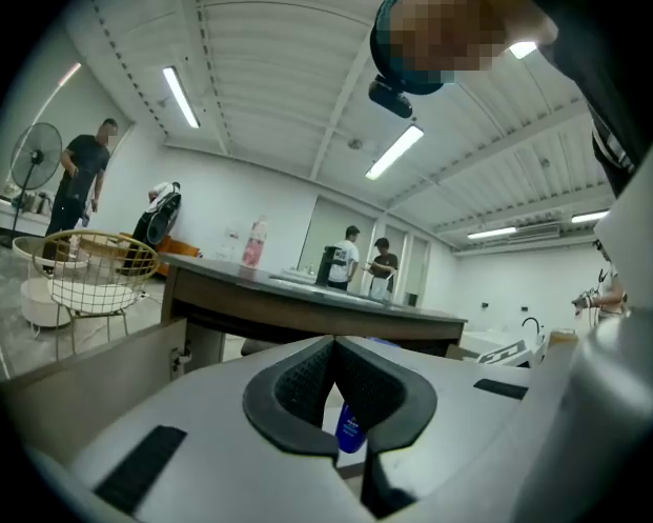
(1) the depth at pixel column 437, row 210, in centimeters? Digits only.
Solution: 285.1
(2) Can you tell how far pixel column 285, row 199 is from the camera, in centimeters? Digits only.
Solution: 296.4
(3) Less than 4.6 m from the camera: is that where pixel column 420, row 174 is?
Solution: yep
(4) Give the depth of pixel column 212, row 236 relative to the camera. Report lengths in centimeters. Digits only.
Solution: 261.3
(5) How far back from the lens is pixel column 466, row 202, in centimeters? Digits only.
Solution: 225.1
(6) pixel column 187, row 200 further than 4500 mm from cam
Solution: nope
